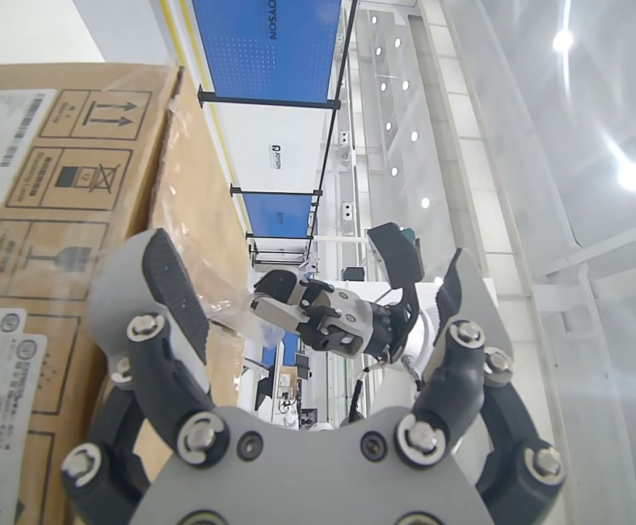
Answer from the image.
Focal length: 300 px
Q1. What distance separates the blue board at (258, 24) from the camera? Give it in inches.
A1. 69.3 in.

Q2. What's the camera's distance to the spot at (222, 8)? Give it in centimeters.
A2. 165.9 cm.

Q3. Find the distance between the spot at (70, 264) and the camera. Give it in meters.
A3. 0.114 m.

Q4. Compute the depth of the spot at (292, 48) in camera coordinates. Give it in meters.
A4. 1.918 m.

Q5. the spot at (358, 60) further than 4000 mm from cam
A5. Yes.

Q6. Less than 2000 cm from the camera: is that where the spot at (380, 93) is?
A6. Yes.

